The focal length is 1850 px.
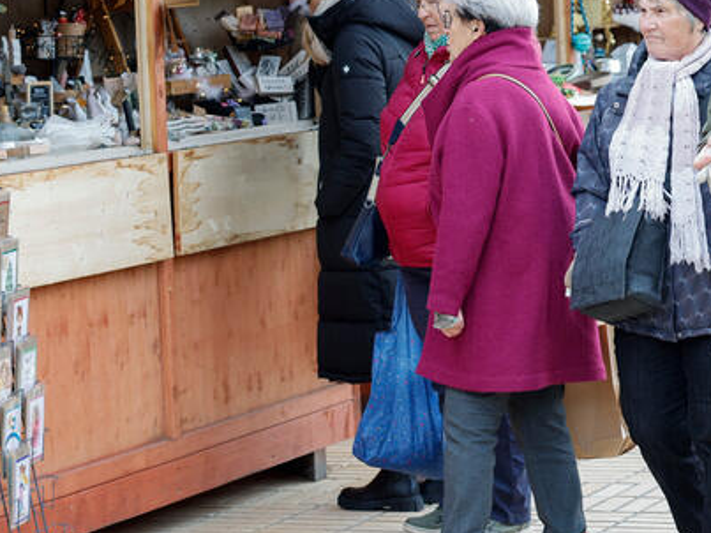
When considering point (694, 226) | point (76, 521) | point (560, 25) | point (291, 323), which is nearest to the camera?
point (694, 226)

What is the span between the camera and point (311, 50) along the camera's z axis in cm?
645

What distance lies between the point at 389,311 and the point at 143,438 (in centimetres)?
93

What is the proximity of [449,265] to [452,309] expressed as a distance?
0.40 feet

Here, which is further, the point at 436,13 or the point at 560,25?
the point at 560,25

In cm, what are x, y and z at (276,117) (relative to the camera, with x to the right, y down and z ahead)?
(-30, -57, 711)

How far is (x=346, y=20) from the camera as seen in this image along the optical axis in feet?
20.8

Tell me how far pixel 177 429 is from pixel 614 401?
1.61 m

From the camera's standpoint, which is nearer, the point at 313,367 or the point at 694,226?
the point at 694,226

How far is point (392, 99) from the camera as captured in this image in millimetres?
5866

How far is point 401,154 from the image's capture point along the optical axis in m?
5.62

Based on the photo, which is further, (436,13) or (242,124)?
(242,124)

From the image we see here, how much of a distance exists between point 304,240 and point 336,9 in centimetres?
103

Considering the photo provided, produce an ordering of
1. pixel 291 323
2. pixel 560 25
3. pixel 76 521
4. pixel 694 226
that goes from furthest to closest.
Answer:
pixel 560 25
pixel 291 323
pixel 76 521
pixel 694 226

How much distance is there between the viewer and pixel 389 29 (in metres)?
6.36

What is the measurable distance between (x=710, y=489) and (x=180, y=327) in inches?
82.1

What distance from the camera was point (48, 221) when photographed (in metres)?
5.71

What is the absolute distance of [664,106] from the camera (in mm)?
5026

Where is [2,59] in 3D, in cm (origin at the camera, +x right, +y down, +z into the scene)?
(-121, -71, 640)

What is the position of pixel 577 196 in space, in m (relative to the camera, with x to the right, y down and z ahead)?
(0.62, -0.19, 5.13)

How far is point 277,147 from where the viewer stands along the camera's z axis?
6.82 meters

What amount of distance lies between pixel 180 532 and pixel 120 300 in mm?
882

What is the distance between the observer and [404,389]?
5.86 metres
